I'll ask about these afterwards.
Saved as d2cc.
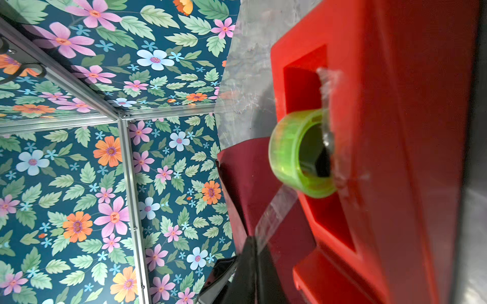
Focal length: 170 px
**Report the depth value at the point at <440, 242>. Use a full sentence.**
The camera is separated from the point at <440, 242> by 7.9 centimetres.

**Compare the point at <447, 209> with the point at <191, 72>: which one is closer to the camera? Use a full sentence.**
Comparing the point at <447, 209> with the point at <191, 72>, the nearer to the camera is the point at <447, 209>.

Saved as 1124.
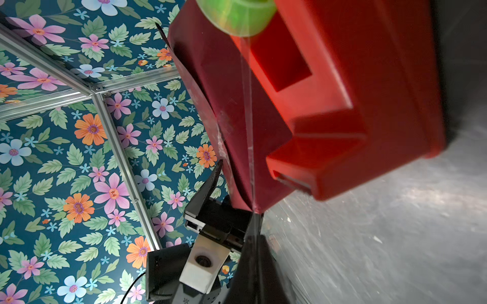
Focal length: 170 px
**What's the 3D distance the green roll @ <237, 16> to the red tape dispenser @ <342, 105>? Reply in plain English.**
Straight-line distance, the green roll @ <237, 16> to the red tape dispenser @ <342, 105>: 5.2 centimetres.

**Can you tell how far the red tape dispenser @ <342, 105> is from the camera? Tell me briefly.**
The red tape dispenser @ <342, 105> sits 6.2 centimetres from the camera.

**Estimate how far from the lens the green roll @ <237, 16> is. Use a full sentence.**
By my estimate, the green roll @ <237, 16> is 6.6 centimetres from the camera.

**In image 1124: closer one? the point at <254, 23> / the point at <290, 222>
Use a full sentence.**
In the comparison between the point at <254, 23> and the point at <290, 222>, the closer to the camera is the point at <254, 23>.

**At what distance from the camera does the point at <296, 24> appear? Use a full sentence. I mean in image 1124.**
From where the picture was taken, the point at <296, 24> is about 5.7 centimetres away.

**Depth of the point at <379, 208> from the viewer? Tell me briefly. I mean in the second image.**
The depth of the point at <379, 208> is 12.2 centimetres.

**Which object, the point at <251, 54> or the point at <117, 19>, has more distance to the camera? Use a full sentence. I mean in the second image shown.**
Between the point at <251, 54> and the point at <117, 19>, the more distant from the lens is the point at <117, 19>.

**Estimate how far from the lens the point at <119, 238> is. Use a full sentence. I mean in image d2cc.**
The distance between the lens and the point at <119, 238> is 67.6 centimetres.

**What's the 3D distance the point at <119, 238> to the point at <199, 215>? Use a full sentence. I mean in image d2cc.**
The direct distance between the point at <119, 238> and the point at <199, 215> works out to 31.0 centimetres.

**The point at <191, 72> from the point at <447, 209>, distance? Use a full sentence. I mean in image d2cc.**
Taking depth into account, the point at <191, 72> and the point at <447, 209> are 59.3 centimetres apart.

